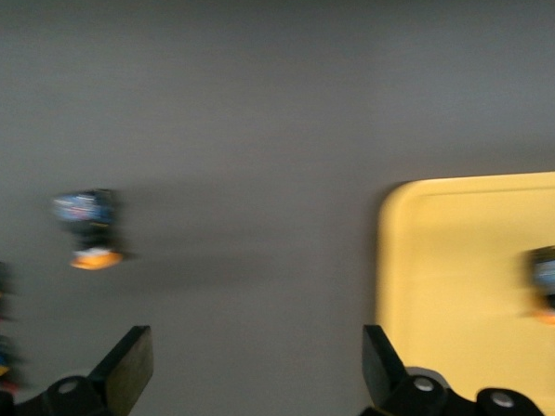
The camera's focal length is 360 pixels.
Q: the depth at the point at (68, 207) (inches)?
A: Approximately 13.8 inches
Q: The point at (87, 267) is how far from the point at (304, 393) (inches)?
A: Approximately 11.6 inches
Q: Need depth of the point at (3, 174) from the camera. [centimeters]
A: Approximately 36.9 centimeters
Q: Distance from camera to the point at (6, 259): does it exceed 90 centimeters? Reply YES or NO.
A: NO
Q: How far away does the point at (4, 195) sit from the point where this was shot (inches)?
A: Approximately 14.8 inches
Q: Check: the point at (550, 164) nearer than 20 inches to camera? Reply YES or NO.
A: YES
